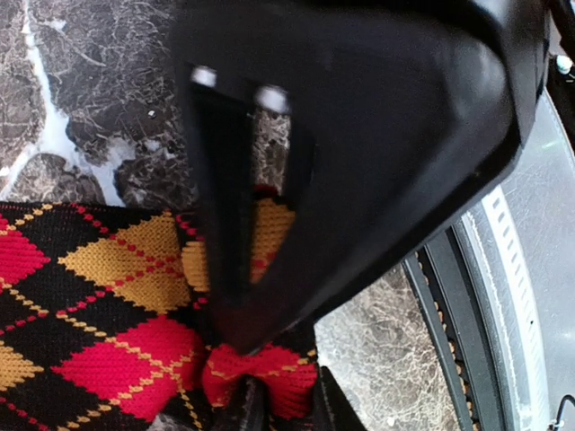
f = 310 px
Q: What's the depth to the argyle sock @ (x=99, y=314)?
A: approx. 3.0 inches
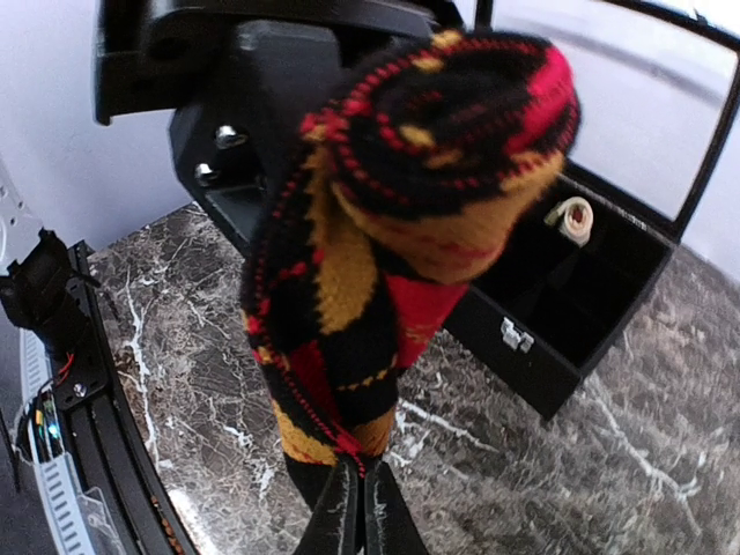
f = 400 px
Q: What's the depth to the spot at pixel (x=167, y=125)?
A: approx. 20.9 inches
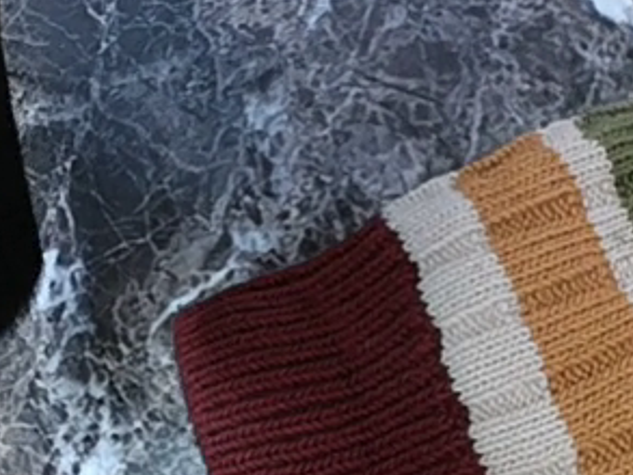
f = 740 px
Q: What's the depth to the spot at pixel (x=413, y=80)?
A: approx. 4.9 inches
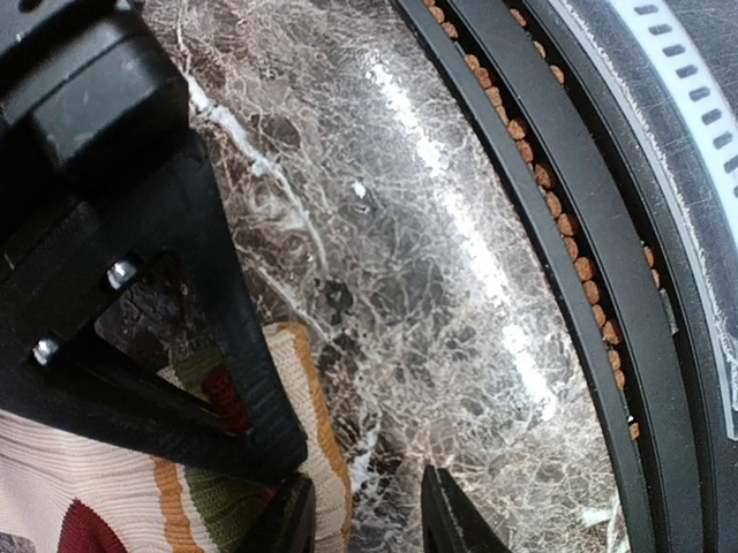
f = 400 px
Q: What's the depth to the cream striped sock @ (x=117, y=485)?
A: approx. 4.4 inches
